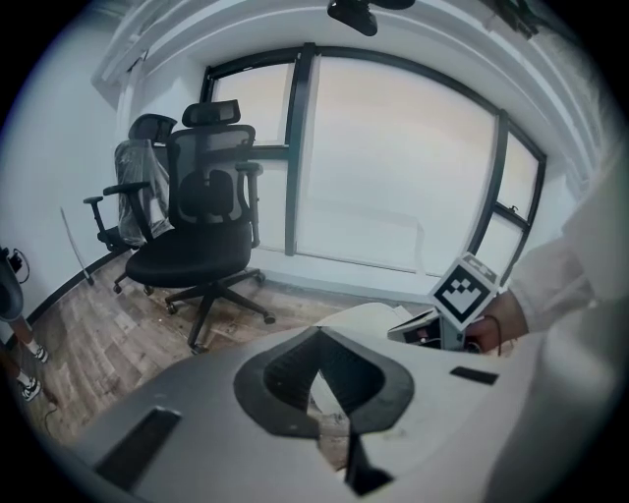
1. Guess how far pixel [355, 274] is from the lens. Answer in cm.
About 115.3 cm
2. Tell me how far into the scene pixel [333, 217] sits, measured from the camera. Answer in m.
About 1.191 m
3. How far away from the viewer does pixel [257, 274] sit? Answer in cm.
About 104.6 cm
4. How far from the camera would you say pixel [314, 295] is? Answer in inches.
About 40.3 in
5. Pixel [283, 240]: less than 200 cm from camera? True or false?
True
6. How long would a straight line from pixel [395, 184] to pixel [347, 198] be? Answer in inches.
About 15.5 in
